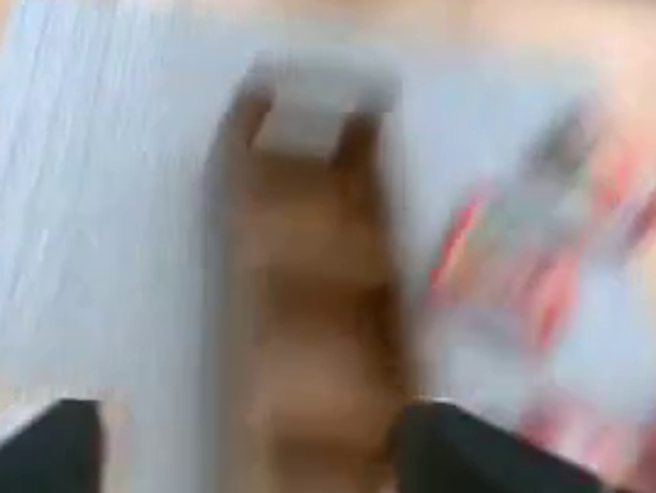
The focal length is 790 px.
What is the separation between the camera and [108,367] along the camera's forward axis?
0.314 metres

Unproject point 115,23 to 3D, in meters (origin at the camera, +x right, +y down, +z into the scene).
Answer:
(-0.120, -0.127, 0.437)

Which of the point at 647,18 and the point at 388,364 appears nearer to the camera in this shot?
the point at 388,364

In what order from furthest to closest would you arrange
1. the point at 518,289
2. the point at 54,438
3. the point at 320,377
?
1. the point at 518,289
2. the point at 320,377
3. the point at 54,438

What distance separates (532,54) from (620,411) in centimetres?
24.8

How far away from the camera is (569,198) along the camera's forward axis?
467mm

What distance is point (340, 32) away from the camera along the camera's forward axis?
1.622 ft

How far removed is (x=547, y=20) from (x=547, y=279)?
0.226 meters

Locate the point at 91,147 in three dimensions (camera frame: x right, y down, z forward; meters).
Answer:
(-0.117, -0.049, 0.379)

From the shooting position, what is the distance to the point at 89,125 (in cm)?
38.7

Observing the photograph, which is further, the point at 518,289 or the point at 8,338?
the point at 518,289

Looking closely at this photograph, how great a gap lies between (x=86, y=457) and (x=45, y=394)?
0.233 metres

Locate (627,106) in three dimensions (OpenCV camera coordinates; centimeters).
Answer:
(18.2, -8.7, 53.9)

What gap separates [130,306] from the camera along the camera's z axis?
1.097 ft

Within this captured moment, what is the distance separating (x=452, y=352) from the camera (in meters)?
0.378

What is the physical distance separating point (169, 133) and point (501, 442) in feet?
1.101

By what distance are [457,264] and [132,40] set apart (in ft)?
0.698

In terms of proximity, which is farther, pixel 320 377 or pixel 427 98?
pixel 427 98

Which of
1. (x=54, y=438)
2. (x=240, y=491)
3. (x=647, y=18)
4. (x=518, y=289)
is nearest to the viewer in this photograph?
(x=54, y=438)

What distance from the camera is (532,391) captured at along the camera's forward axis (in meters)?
0.381

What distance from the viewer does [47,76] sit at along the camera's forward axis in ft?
1.303

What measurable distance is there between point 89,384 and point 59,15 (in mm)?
227

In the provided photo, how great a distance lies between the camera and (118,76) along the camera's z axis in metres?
0.413
